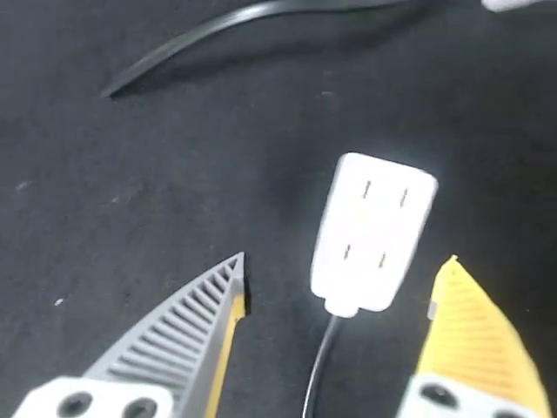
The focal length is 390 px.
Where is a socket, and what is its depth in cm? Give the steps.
Pixel: (372, 236)
Opposite edges: (345, 317), (391, 162)
Apparent size = √((391 − 345)² + (317 − 162)²) = 162 px
Real size ≈ 6.0 cm
Distance from the camera = focal length × real size ÷ apparent size = 390 × 6.0 ÷ 162 = 14.4 cm
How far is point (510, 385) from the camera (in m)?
0.08
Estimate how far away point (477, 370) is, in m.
0.08
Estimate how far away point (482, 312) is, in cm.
9.6
